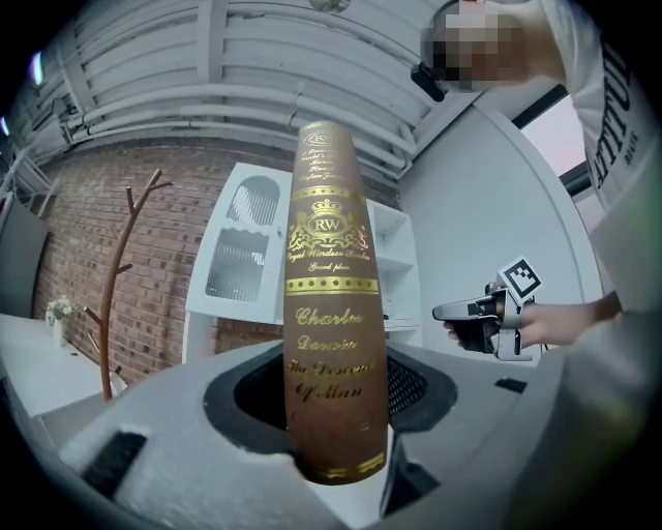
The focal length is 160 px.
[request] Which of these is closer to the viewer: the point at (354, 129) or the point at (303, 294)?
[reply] The point at (303, 294).
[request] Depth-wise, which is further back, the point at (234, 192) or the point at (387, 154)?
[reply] The point at (387, 154).
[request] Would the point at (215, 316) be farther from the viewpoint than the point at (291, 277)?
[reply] Yep.
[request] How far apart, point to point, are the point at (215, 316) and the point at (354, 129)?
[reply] 1.455 m.
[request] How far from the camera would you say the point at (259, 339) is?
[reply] 0.712 m.
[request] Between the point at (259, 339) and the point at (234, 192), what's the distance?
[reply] 0.697 m.
